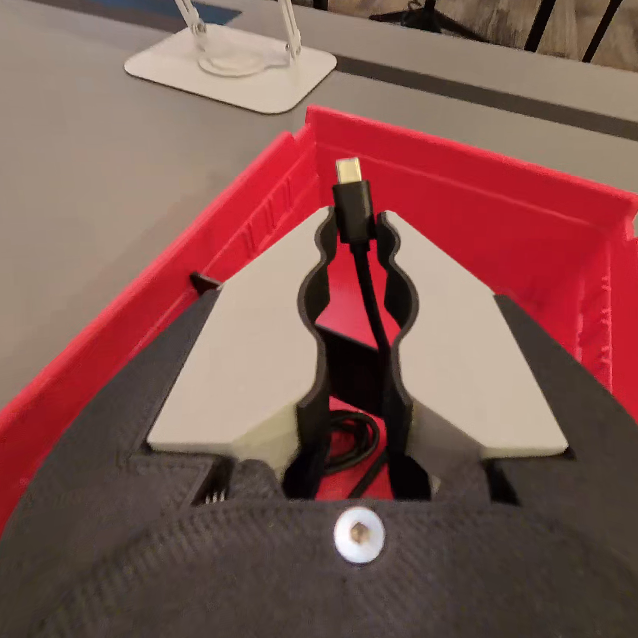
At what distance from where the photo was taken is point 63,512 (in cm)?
6.4

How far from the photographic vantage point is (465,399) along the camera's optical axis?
7.2cm

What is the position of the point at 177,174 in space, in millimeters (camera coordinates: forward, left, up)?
(376, 129, 137)

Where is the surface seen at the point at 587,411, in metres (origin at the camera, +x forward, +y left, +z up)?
(0.068, -0.046, -0.015)

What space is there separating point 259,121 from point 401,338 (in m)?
0.410

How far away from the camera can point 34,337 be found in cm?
29.0

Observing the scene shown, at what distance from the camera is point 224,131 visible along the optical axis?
41.3 cm

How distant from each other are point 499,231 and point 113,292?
0.898ft

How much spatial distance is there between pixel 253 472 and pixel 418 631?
0.028 metres

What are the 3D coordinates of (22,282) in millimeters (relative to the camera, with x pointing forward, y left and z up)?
(313, 209, 31)

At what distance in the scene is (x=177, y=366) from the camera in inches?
3.19

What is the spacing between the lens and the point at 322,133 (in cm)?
26.6

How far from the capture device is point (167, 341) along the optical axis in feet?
0.281

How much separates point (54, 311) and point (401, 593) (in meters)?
0.315

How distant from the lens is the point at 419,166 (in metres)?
0.254

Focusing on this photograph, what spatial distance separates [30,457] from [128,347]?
0.157 ft

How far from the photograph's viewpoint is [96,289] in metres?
0.309

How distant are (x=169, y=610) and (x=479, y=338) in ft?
0.206
